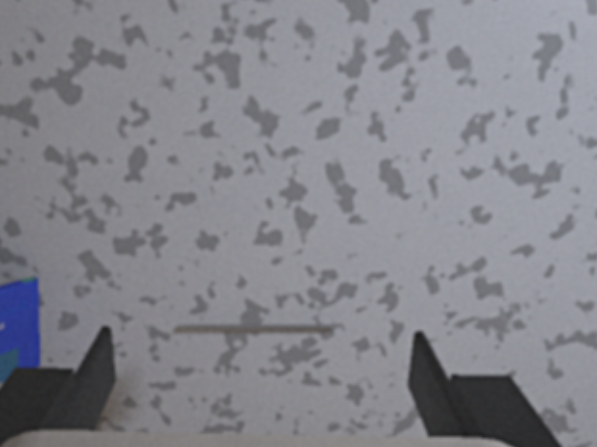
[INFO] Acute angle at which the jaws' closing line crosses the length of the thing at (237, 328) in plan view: 1°
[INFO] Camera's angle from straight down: 21°
